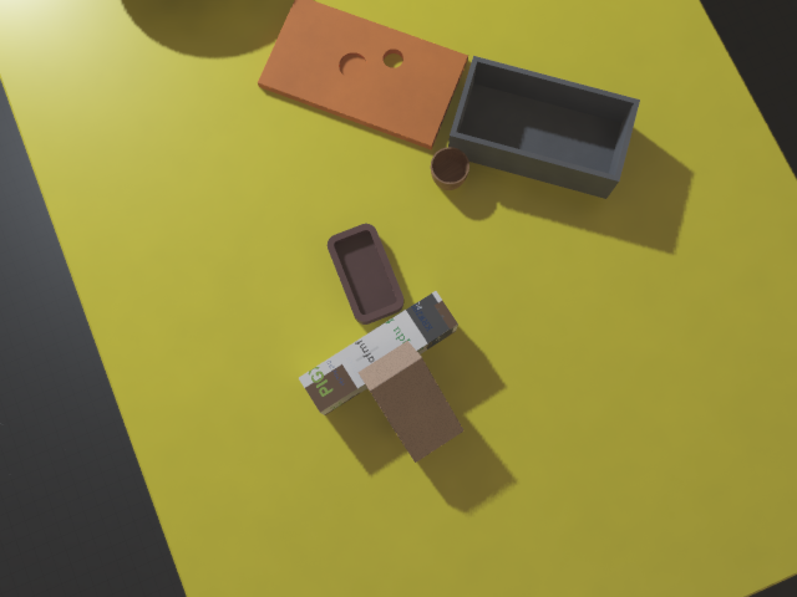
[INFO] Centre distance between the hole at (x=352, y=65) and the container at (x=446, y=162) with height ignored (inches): 5 in
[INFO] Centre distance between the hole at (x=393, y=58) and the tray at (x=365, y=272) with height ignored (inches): 8 in
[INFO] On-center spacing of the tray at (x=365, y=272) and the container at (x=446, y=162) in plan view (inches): 5 in
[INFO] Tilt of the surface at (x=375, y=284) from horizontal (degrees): 0 degrees
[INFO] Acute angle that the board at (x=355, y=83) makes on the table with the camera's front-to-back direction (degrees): 65 degrees
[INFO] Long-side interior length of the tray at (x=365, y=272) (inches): 3 in
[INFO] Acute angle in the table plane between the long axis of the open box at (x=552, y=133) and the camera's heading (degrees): 70 degrees
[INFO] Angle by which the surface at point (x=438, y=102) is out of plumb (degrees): 90 degrees
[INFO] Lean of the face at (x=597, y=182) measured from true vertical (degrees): 1 degree
